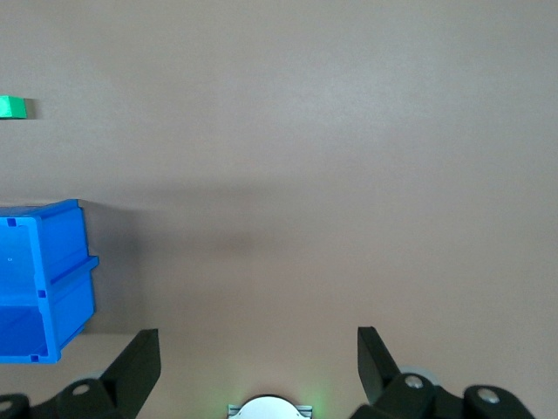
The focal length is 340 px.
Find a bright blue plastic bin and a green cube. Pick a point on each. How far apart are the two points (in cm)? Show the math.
Bright blue plastic bin: at (47, 301), depth ~ 52.7 cm
Green cube: at (14, 104), depth ~ 57.9 cm
Gap across the image ~ 34.0 cm
Depth gap = 57.9 - 52.7 = 5.2 cm
Straight-line distance = sqrt(gap across the image**2 + depth gap**2) = sqrt(34.0**2 + 5.2**2) = 34.4 cm
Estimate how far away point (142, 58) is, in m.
0.583
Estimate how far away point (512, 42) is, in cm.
55.7
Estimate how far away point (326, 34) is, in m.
0.564
